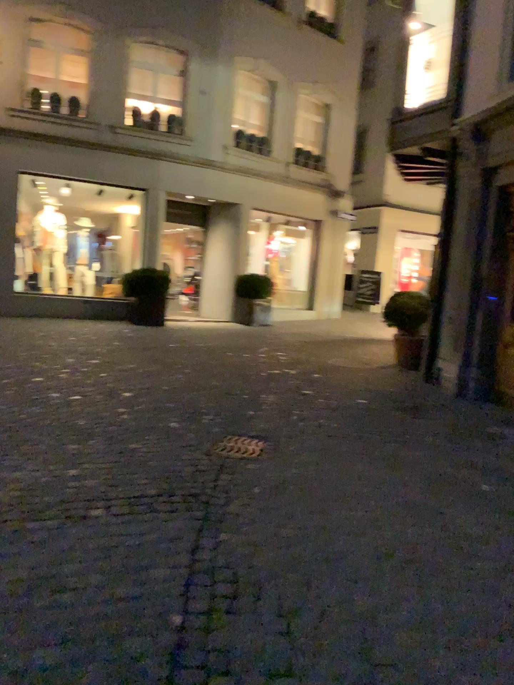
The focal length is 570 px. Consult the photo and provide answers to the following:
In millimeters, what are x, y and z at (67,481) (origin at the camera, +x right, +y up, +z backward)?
(-1109, -861, -3332)

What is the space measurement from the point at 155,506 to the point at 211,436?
1.44 m

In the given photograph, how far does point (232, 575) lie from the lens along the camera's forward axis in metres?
2.50

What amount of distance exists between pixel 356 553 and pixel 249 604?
0.69 m

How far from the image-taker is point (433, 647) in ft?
6.80

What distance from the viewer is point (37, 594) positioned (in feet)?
7.24

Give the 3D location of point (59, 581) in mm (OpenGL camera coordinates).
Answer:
(-802, -1000, -2311)

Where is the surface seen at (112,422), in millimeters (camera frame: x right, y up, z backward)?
(-1159, -709, -4586)

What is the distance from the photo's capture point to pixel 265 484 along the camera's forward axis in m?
3.61

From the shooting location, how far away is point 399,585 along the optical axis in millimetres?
2477

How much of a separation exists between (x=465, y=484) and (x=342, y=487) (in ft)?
2.79

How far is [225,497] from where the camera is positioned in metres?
3.35

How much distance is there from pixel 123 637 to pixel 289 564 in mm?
859

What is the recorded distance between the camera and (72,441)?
4012 millimetres

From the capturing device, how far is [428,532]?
3023 mm

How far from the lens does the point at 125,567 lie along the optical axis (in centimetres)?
248
